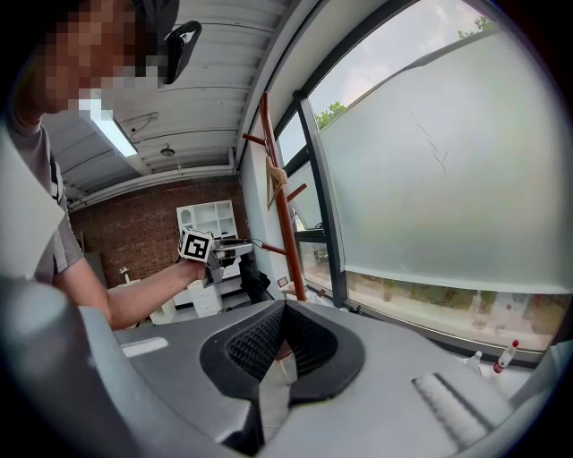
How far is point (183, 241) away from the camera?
0.872ft

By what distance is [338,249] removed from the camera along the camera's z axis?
3.709ft

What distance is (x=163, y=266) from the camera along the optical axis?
6.728 ft

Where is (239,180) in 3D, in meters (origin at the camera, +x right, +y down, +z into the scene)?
(-1.056, -1.106, 2.806)

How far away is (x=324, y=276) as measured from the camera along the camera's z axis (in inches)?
61.71

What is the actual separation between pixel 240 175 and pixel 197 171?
0.931m

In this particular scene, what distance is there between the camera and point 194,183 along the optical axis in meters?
2.378

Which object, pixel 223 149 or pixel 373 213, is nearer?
pixel 373 213

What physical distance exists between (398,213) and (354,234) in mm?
391

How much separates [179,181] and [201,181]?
0.467 meters

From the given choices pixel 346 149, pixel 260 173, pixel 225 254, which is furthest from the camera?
pixel 260 173

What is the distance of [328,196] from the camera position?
3.609 ft

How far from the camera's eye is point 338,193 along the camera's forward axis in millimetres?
1090

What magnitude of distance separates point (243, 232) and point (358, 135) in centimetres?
258.8

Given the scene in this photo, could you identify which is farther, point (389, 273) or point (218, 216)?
point (218, 216)

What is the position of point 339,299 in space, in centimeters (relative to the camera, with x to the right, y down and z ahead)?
(49.1, 64.8, 114.4)

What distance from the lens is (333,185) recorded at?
3.681 feet

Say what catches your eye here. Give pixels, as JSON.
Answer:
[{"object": "brick wall", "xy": [134, 224]}, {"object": "big frosted window", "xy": [431, 178]}]
